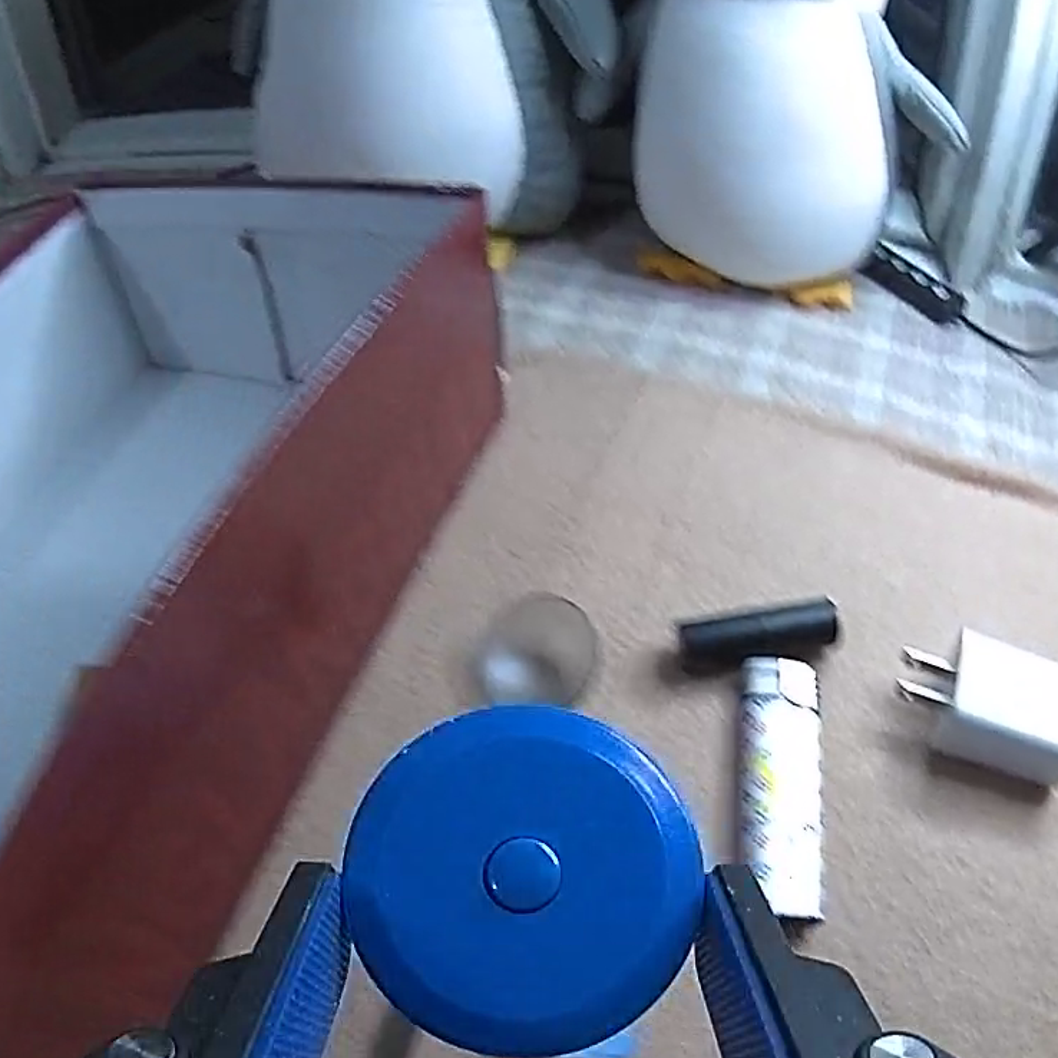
Where the blue disc at 518,873 currently is, that's where the white charger plug at 1012,704 should go; what's the move in the camera's left/right, up/down and forward/back directions? Use millimetres. left: 150, then down: 14, then back: 124
Robot gripper fingers open to 30 mm: is the blue disc too wide to fit between them? (yes/no) Yes
